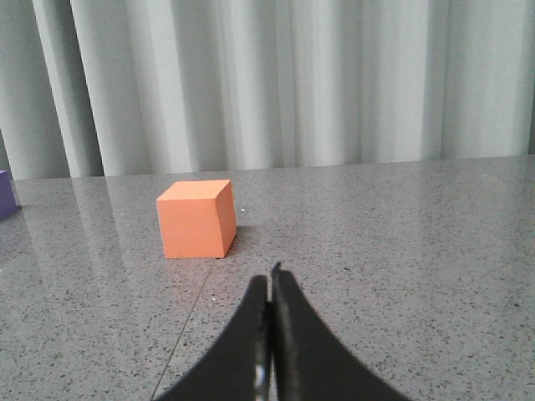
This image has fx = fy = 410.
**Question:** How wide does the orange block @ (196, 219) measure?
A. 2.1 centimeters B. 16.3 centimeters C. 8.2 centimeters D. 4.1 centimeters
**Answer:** C.

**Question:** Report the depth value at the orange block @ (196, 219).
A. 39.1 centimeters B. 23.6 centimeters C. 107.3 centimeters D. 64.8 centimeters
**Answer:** A.

